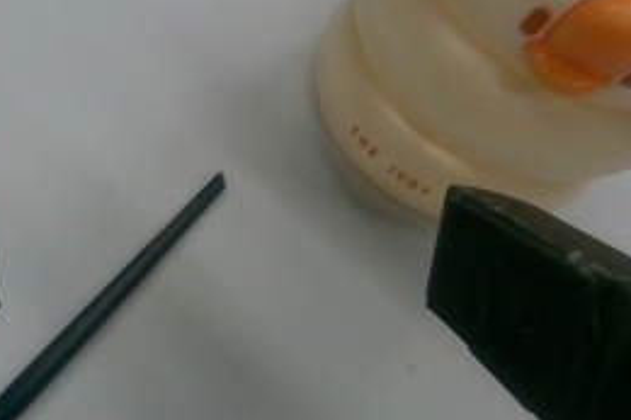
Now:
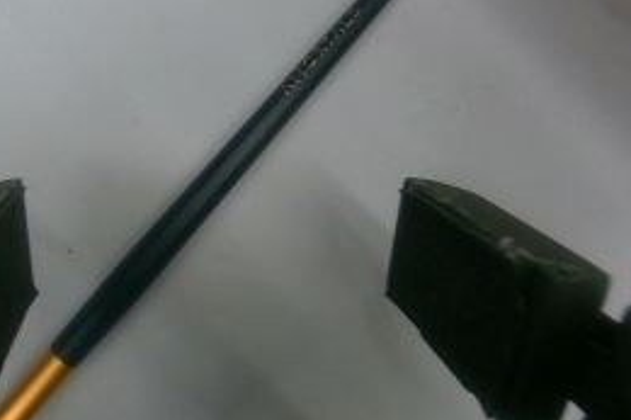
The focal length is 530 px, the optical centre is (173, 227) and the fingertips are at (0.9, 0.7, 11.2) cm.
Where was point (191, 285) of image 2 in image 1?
[87, 384]
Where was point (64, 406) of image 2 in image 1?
out of view
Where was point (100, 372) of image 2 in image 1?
out of view
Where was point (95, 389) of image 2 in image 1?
out of view
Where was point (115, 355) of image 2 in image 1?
out of view
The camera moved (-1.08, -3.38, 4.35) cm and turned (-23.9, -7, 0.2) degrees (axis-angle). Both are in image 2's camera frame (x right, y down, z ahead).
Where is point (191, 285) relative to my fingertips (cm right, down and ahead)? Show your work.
Match in image 1: (87, 384)
Lens distortion: small
Without the rotation = (87, 384) rotated by (23.9, 7, -0.2) degrees = (155, 158)
Disparity in y = 158 - 285 = -127 px
Pixels from centre = 158 - 227 = -69 px
Depth = (focal length · move down - pixels from centre · move ahead) / disparity = (530 · (-3.38) - (-69) · 4.35) / (-127) = (-1791.4 - (-300.15)) / (-127) = -1491.25 / (-127) = 11.7 cm
Right of the camera = (x - centre x) · depth / focal length = (191 - 173) · 11.7 / 530 = 0.4 cm
Down from the camera = (y - centre y) · depth / focal length = (285 - 227) · 11.7 / 530 = 1.3 cm
Offset = (right, down, depth) - fingertips = (0.4, 1.3, 11.7) - (0.9, 0.7, 11.2) = (-0.5, 0.6, 0.5) cm
Would the fingertips close on that exact spot? yes
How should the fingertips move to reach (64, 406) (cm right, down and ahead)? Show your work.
Match in image 1: out of view, so can't triangulate
Estimated depth ≈ 11.8 cm
Right of the camera = (x - centre x) · depth / focal length = (64 - 173) · 11.8 / 530 = -2.4 cm
Down from the camera = (y - centre y) · depth / focal length = (406 - 227) · 11.8 / 530 = 4.0 cm
Offset = (right, down, depth) - fingertips = (-2.4, 4.0, 11.8) - (0.9, 0.7, 11.2) = (-3.3, 3.3, 0.6) cm
Would the fingertips close on that exact spot? no
